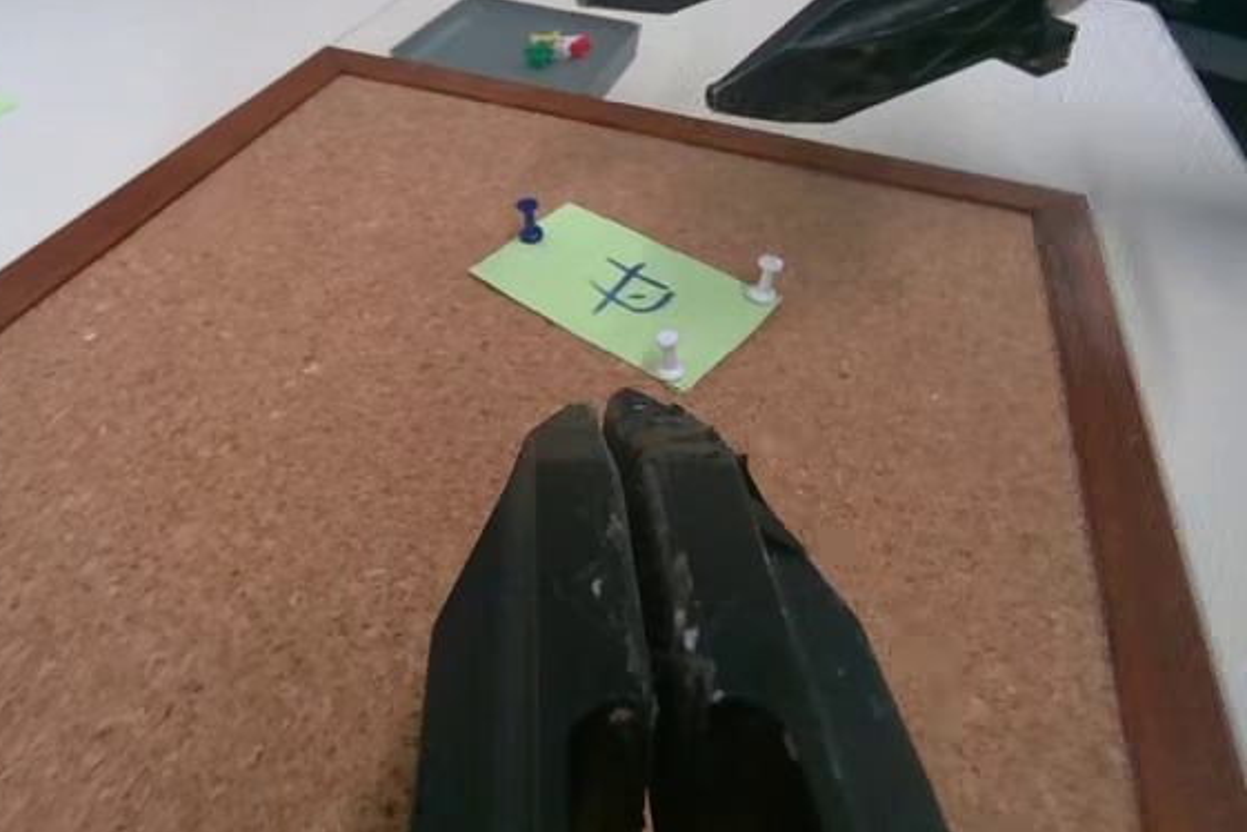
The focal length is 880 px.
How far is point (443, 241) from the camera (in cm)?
26.1
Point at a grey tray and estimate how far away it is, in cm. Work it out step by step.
Position in the image: (514, 38)
Endpoints: (424, 24), (632, 62)
Apparent span = sqrt((632 - 424)**2 + (62 - 24)**2) = 211 px
Physical span ~ 9.9 cm
Distance from the camera = focal length * physical span / apparent span = 880 * 9.9 / 211 = 41.3 cm
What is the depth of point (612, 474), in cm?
7.6
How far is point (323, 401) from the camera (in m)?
0.206
